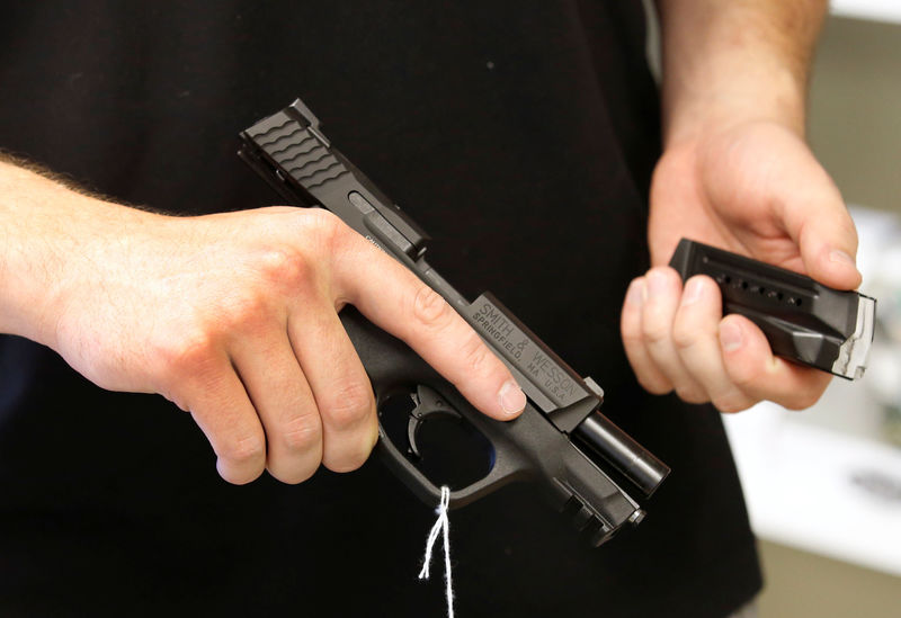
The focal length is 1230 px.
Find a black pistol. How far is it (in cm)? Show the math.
Pixel: (425, 396)
Opposite edges: (252, 126), (614, 531)
Size in pixels = sqrt((614 - 252)^2 + (531 - 126)^2) = 543 px
Physical size ≈ 19.3 cm
Distance = focal length * physical size / size in pixels = 1230 * 19.3 / 543 = 43.7 cm
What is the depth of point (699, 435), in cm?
54.4
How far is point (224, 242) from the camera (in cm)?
39.0
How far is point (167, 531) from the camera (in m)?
0.469
